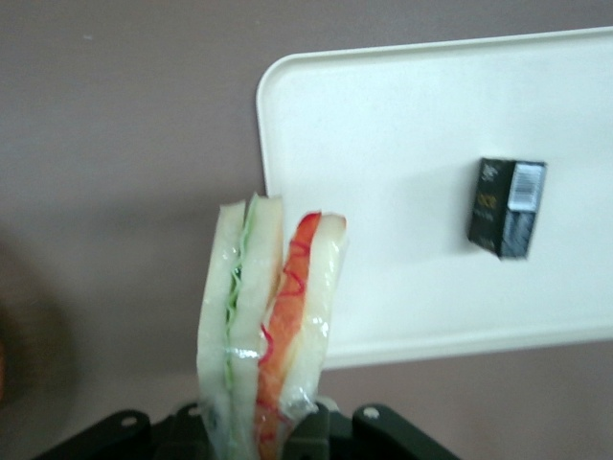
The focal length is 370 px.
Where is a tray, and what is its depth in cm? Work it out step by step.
Pixel: (375, 134)
Edge pixels: (432, 43), (459, 354)
Apparent span = √((459 − 432)² + (354 − 43)²) = 312 px
Actual span ≈ 27.5 cm
Distance = focal length × actual span ÷ apparent span = 370 × 27.5 ÷ 312 = 32.6 cm
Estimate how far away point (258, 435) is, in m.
0.11
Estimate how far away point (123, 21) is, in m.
0.28
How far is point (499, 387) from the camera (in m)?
0.36
